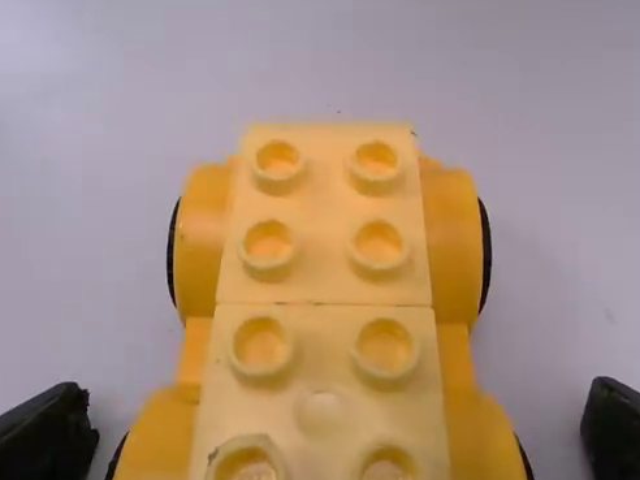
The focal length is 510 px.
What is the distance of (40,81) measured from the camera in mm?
166

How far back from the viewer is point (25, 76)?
0.167m

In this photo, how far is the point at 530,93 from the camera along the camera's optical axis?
155mm

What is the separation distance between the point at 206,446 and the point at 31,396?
65 millimetres

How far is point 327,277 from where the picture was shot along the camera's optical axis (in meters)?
0.076

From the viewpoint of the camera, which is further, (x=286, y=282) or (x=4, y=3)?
(x=4, y=3)

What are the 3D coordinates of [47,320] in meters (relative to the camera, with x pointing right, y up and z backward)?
(-0.062, -0.018, -0.118)

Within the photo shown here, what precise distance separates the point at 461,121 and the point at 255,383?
110 millimetres

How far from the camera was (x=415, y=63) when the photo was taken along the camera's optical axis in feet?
0.541

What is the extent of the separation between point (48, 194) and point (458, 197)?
10.9cm

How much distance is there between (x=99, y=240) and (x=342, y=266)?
7.9cm

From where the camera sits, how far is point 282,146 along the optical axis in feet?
0.286

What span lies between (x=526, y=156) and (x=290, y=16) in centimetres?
9.8

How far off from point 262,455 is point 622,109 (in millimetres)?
148

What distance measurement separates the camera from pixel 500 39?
171mm

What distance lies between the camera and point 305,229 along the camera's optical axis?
8.0 cm

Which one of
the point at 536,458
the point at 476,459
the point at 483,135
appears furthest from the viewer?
the point at 483,135

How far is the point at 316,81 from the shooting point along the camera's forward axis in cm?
16.1

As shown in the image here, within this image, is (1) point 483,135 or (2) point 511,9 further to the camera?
(2) point 511,9

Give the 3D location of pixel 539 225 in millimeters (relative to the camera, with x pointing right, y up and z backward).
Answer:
(56, 4, -128)

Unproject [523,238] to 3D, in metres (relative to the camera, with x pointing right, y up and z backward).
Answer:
(0.051, 0.000, -0.126)

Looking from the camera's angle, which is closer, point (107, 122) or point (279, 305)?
point (279, 305)

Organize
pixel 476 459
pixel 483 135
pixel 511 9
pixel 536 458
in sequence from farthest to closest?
pixel 511 9 → pixel 483 135 → pixel 536 458 → pixel 476 459
